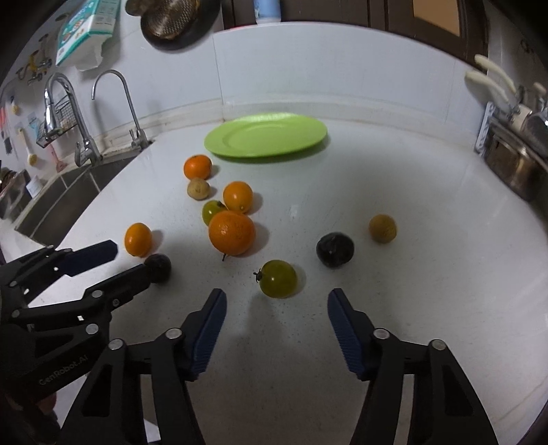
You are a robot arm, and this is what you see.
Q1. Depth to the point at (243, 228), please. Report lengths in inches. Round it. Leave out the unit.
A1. 7

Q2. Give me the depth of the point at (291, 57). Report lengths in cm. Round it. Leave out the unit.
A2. 34

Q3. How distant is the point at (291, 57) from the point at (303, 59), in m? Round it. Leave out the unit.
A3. 0.03

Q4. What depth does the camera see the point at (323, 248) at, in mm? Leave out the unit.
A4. 161

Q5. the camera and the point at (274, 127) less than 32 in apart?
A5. yes

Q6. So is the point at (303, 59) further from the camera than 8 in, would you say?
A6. yes

